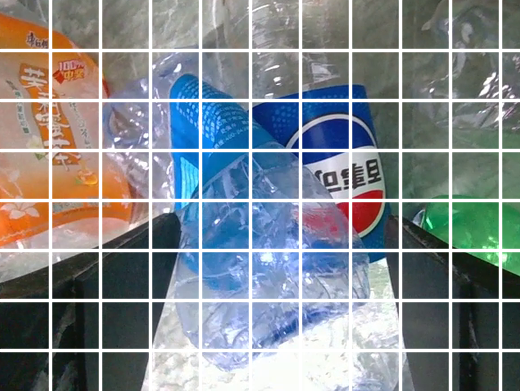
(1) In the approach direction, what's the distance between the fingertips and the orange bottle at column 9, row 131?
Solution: Around 69 mm
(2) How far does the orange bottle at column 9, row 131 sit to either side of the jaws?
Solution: 150 mm left
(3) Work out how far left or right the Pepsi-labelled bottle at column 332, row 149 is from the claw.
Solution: 20 mm right
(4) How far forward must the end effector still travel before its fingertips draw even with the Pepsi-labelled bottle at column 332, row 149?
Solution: Around 29 mm
